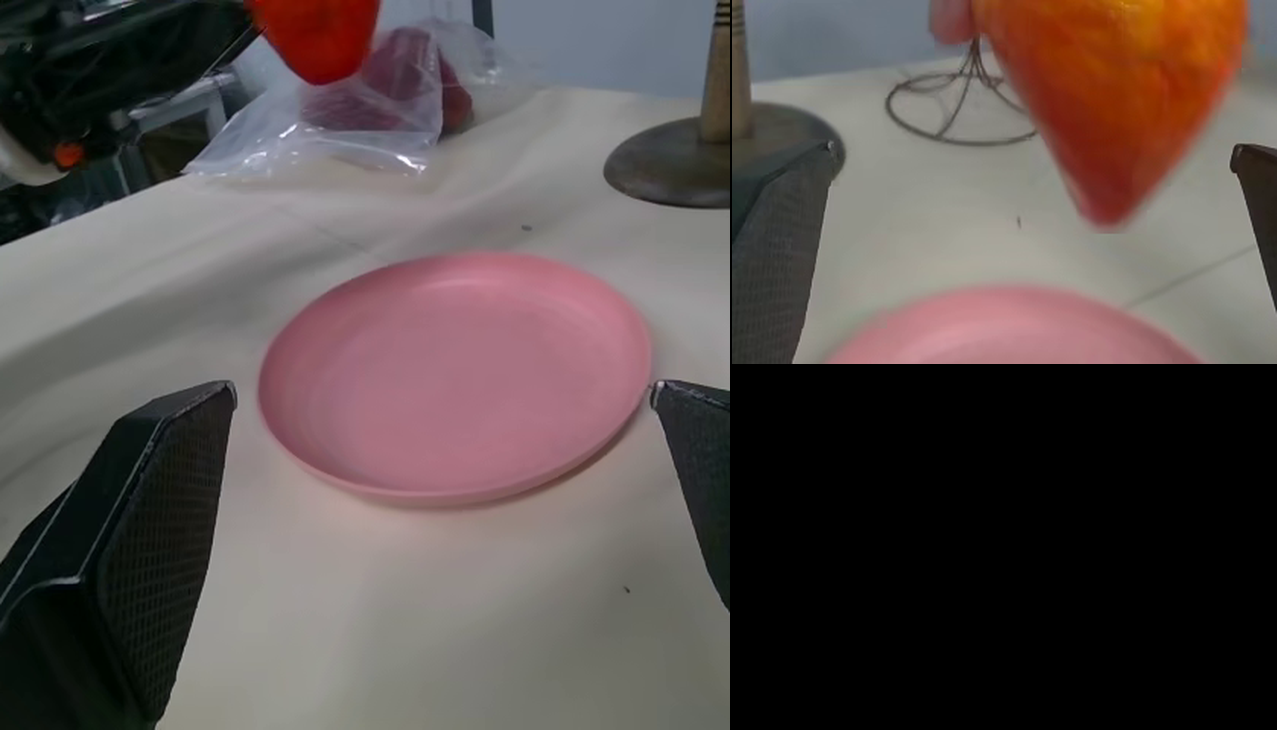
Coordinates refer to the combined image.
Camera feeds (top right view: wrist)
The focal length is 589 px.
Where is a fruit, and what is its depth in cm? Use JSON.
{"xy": [1110, 34], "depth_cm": 9.3}
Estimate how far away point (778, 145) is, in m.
0.435
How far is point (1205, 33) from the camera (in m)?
0.094
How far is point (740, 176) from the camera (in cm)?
7.8
